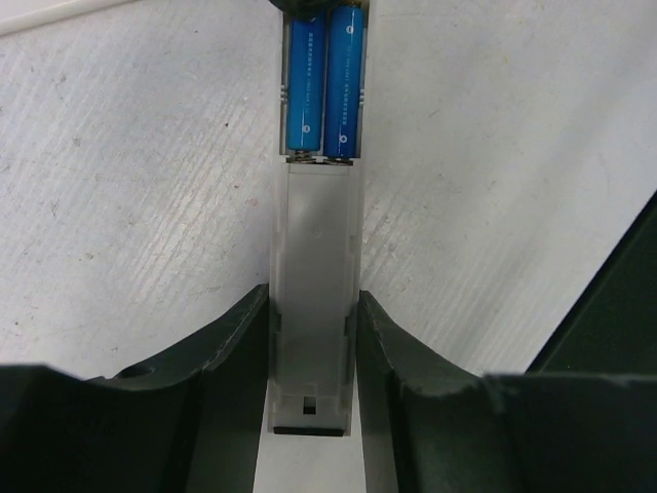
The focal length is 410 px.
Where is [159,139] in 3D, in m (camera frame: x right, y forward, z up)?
(-0.057, 0.137, 0.038)

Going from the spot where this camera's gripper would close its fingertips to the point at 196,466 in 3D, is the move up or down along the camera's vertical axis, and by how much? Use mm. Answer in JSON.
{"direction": "down", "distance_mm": 20}

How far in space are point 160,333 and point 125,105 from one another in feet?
0.27

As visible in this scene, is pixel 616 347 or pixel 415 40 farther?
pixel 616 347

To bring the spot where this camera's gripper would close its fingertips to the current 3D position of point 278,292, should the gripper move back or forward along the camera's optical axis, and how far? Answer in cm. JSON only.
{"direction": "back", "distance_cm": 2.1}

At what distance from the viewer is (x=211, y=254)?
14.6 centimetres

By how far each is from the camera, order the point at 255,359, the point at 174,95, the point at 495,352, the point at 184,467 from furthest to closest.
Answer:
the point at 495,352 → the point at 174,95 → the point at 255,359 → the point at 184,467

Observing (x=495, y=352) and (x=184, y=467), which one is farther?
(x=495, y=352)

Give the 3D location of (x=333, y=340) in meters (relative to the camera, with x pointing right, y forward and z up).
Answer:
(0.002, 0.130, -0.029)

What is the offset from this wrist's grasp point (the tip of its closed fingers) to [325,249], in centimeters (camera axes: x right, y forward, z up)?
(0.5, -2.3, 1.8)

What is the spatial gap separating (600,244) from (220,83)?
0.521ft

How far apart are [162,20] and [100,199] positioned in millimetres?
63

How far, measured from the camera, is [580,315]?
168mm

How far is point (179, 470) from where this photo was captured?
0.211 feet

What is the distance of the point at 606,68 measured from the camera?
0.487ft

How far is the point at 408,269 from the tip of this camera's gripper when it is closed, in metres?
0.04

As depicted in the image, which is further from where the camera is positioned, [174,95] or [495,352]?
[495,352]

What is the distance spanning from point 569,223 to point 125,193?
168 mm

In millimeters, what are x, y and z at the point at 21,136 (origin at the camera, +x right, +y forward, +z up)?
(-102, 133, 38)

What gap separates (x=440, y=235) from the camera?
154 mm

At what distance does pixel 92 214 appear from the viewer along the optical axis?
14.0 centimetres

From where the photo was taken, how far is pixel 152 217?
142 millimetres

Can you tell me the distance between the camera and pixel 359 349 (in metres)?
0.12

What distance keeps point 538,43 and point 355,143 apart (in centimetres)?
8.3

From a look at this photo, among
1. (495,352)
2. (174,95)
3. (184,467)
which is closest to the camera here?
(184,467)

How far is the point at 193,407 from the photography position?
65mm
